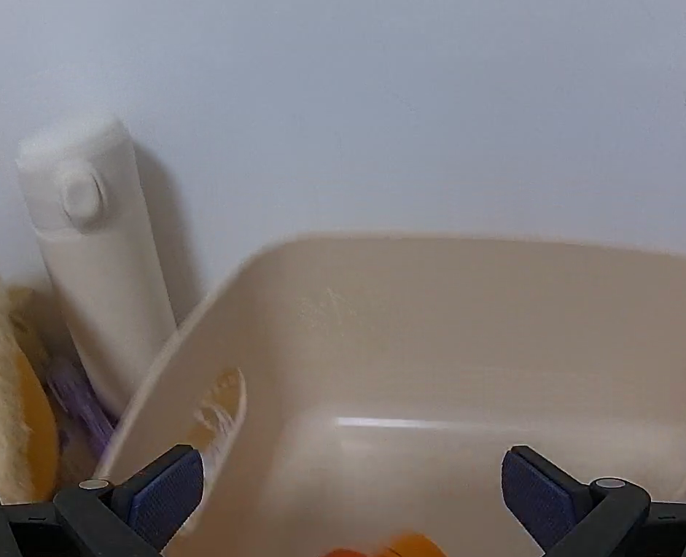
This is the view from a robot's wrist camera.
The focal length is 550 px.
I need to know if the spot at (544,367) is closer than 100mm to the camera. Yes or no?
no
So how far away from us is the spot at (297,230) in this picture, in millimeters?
334
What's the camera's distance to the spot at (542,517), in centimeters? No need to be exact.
11
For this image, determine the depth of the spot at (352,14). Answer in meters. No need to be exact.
0.27
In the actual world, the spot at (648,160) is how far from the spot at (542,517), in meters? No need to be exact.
0.29
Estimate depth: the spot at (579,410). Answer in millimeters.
287
